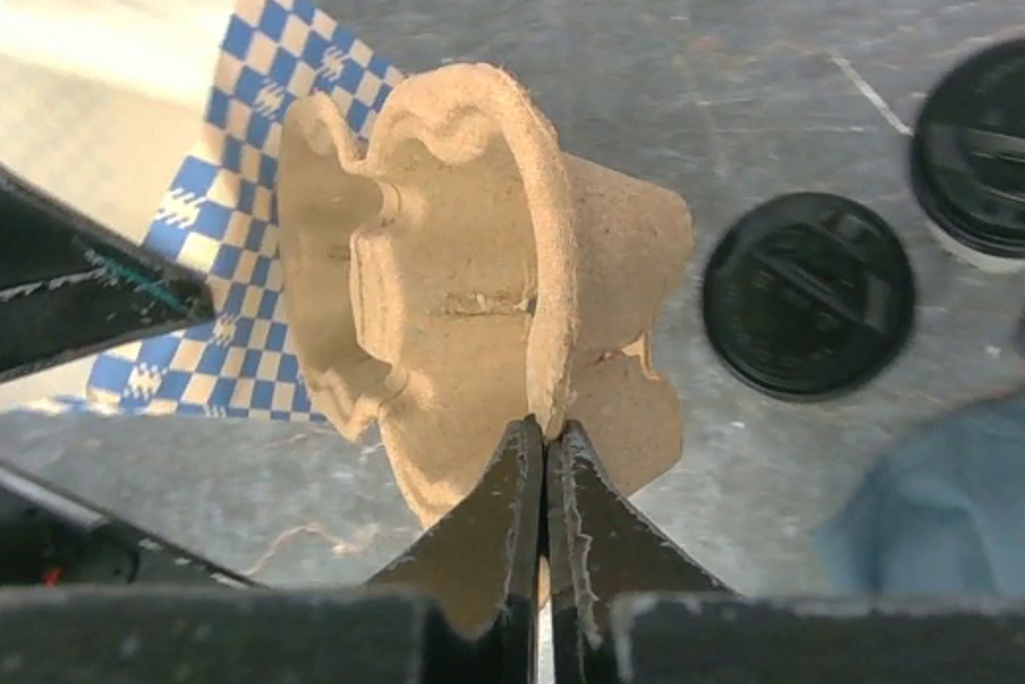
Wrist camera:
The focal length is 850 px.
Q: How wide is the black lid at pixel column 807, row 300 from the gripper's point of view in centimeters? Tell me briefly.
A: Roughly 8.4 centimeters.
Q: Tell me the distance between the camera and the black lid at pixel column 807, row 300. I need it in centimeters. Tell me briefly.
A: Somewhere near 35.2 centimeters.
